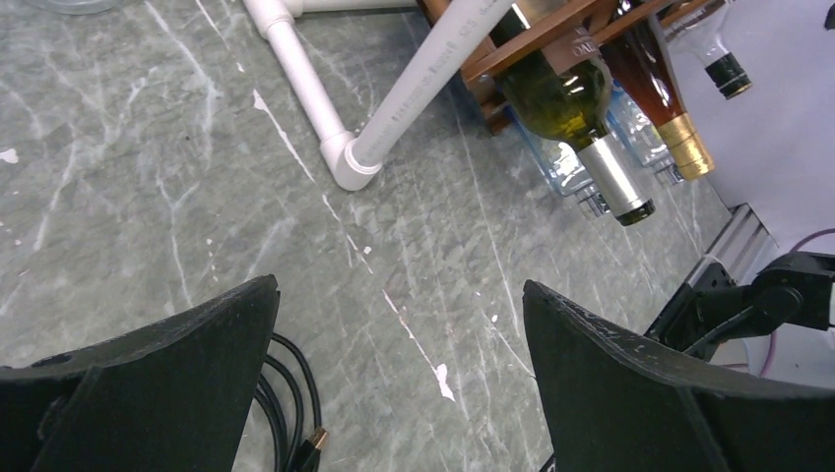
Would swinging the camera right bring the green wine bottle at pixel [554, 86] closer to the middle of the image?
Yes.
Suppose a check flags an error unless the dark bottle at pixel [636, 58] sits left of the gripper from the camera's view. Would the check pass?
No.
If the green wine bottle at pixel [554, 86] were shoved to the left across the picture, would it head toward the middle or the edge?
The middle.
